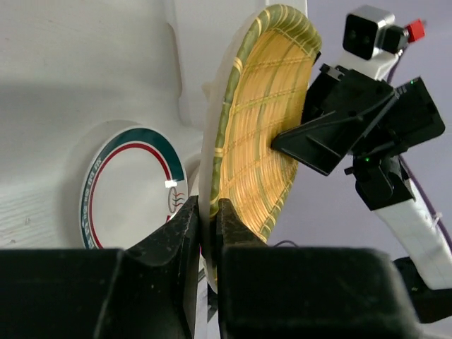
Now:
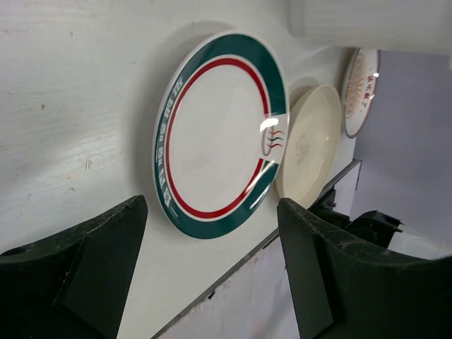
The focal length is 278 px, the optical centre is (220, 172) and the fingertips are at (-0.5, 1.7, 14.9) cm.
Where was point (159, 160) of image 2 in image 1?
[84, 215]
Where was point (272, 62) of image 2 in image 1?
[169, 144]
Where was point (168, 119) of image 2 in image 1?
[91, 185]
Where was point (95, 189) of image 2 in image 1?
[32, 241]
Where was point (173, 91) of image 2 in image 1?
[94, 166]
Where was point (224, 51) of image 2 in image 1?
[131, 139]
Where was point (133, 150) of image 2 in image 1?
[63, 211]
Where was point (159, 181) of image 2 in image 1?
[84, 231]
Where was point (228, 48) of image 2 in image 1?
[134, 137]
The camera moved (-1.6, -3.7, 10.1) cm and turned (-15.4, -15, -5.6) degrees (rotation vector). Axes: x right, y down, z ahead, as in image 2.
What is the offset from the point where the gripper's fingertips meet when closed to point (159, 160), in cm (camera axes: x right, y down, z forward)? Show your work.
Match in image 1: (84, 215)
Lens distortion: small
With the camera's turn undone = (84, 215) rotated by (15.4, 15, 5.6) degrees = (166, 130)
Shift in y = 130 - 160 = -30 px
Pixels from centre = 130 - 172 = -42 px
Depth = (focal length × move down - pixels from centre × move ahead) / shift = (278 × (-3.7) - (-42) × 10.1) / (-30) = (-1028.6 - (-424.2)) / (-30) = -604.4 / (-30) = 20.1 cm
Right of the camera = (x - centre x) × depth / focal length = (159 - 220) × 20.1 / 278 = -4.4 cm
Down from the camera = (y - centre y) × depth / focal length = (160 - 172) × 20.1 / 278 = -0.9 cm
From the fingertips = (right, down, depth) - fingertips = (-4.4, -0.9, 20.1) - (-0.5, 1.7, 14.9) = (-3.9, -2.6, 5.2) cm
If I closed now, would that point be between the fingertips? no
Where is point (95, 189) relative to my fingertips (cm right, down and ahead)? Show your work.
Match in image 1: (32, 241)
Lens distortion: small
With the camera's turn undone = (32, 241) rotated by (15.4, 15, 5.6) degrees = (125, 148)
Shift in y = 148 - 189 = -41 px
Pixels from centre = 148 - 172 = -24 px
Depth = (focal length × move down - pixels from centre × move ahead) / shift = (278 × (-3.7) - (-24) × 10.1) / (-41) = (-1028.6 - (-242.4)) / (-41) = -786.2 / (-41) = 19.2 cm
Right of the camera = (x - centre x) × depth / focal length = (95 - 220) × 19.2 / 278 = -8.6 cm
Down from the camera = (y - centre y) × depth / focal length = (189 - 172) × 19.2 / 278 = 1.2 cm
From the fingertips = (right, down, depth) - fingertips = (-8.6, 1.2, 19.2) - (-0.5, 1.7, 14.9) = (-8.1, -0.5, 4.3) cm
If I closed now, would that point be between the fingertips? no
